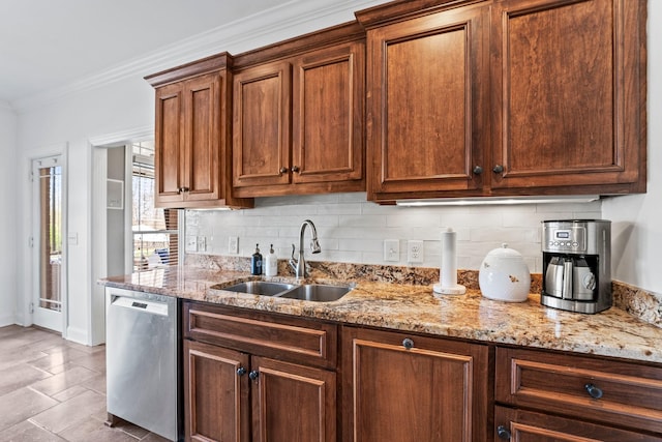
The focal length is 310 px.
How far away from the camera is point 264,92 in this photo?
6.32 feet

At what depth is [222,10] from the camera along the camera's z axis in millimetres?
2191

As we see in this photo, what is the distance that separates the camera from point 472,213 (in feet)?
5.67

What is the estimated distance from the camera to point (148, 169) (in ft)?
13.6

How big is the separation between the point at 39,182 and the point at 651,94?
545cm

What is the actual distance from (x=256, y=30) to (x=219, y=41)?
0.37 meters

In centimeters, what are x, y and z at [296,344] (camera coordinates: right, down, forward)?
(-15, 55, 138)

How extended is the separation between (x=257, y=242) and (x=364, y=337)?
1.35 m

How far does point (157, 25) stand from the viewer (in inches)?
92.6

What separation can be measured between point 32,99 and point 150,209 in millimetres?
1829

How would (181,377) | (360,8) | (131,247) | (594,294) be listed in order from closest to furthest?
(594,294)
(181,377)
(360,8)
(131,247)

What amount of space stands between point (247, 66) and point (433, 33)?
3.78 feet

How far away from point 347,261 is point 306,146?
781mm

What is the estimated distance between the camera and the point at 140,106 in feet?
9.46

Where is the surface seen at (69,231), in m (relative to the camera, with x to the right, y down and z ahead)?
(-2.88, 0.11, 3.39)

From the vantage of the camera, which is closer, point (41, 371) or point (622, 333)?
point (622, 333)

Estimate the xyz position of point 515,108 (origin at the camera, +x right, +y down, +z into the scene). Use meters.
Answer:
(0.79, -0.48, 1.31)

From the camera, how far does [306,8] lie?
2.11m

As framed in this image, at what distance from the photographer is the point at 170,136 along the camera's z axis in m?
2.22

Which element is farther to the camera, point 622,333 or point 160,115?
point 160,115

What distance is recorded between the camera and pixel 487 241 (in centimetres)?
169

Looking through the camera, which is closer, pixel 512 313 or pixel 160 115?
pixel 512 313

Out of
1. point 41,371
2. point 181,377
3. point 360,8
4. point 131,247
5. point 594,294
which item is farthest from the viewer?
point 131,247
